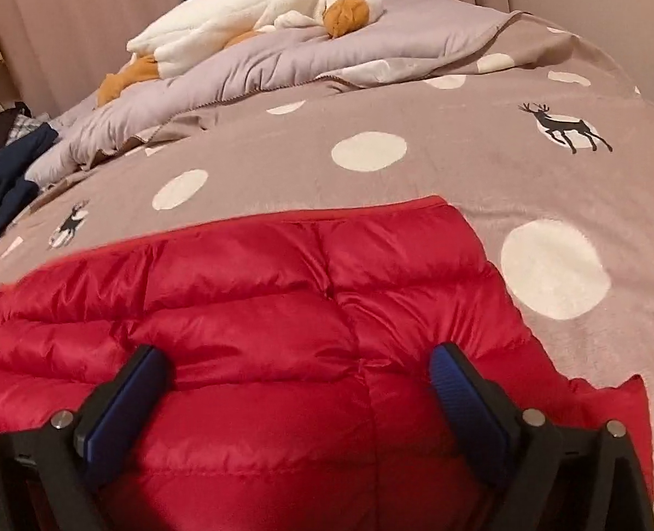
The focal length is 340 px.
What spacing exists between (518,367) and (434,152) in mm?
193

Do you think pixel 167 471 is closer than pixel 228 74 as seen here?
Yes

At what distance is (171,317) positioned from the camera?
0.116 m

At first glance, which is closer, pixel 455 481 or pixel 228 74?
pixel 455 481

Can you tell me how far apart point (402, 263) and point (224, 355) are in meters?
0.074

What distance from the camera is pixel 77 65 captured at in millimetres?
959

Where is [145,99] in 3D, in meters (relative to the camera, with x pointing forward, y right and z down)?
(0.422, -0.282, -0.261)

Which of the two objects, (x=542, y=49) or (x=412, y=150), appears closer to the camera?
(x=412, y=150)

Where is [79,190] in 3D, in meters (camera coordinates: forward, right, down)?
(0.416, -0.393, -0.117)

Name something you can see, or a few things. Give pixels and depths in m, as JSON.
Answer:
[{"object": "jacket", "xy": [245, 281], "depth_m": 0.122}]

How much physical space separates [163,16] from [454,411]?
2.703 feet

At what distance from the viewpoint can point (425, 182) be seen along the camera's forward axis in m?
0.225

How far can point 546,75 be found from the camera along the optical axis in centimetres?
32.0

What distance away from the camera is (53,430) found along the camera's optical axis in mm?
54

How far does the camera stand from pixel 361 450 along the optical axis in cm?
8.6

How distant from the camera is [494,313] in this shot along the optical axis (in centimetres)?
11.7

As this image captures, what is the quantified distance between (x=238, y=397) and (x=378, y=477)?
0.161 ft

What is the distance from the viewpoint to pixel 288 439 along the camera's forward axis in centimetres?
8.5
